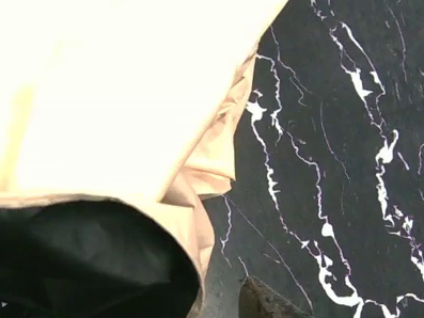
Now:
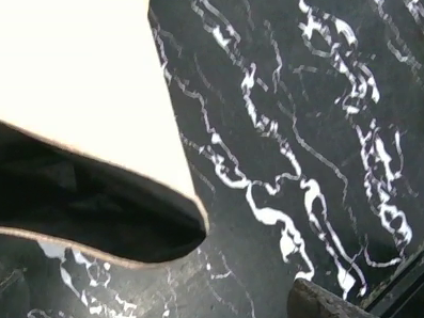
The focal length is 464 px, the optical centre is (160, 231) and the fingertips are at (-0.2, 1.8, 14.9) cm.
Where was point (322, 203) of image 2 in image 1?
out of view
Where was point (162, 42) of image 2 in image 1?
[279, 78]
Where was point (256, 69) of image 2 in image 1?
[399, 138]
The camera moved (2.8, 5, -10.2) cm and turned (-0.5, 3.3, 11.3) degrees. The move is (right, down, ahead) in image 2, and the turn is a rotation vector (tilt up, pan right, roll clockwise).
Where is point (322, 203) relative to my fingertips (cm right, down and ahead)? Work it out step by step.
Same point in image 1: out of view, so can't triangulate
Depth by eye ≈ 36.8 cm
Right of the camera = (x - centre x) × depth / focal length = (322 - 160) × 36.8 / 464 = 12.8 cm
Down from the camera = (y - centre y) × depth / focal length = (203 - 231) × 36.8 / 464 = -2.2 cm
From the fingertips = (right, down, depth) - fingertips = (12.8, -2.2, 36.8) - (-0.2, 1.8, 14.9) = (13.0, -4.0, 21.9) cm
Between the fingers? no
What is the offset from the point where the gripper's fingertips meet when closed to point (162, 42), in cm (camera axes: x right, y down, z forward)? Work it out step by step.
Same point in image 1: (279, 78)
Lens distortion: small
With the camera's turn undone = (279, 78) rotated by (0.5, -3.3, -11.3) degrees = (219, 58)
Shift in x = 219 - 162 = 57 px
Pixels from centre = 219 - 160 = 59 px
Depth = (focal length × move right - pixels from centre × move ahead) / shift = (464 × 2.8 - 59 × (-10.2)) / 57 = (1299.2 - (-601.8)) / 57 = 1901 / 57 = 33.4 cm
Right of the camera = (x - centre x) × depth / focal length = (162 - 160) × 33.4 / 464 = 0.1 cm
Down from the camera = (y - centre y) × depth / focal length = (42 - 231) × 33.4 / 464 = -13.6 cm
From the fingertips = (right, down, depth) - fingertips = (0.1, -13.6, 33.4) - (-0.2, 1.8, 14.9) = (0.3, -15.4, 18.5) cm
Between the fingers? no
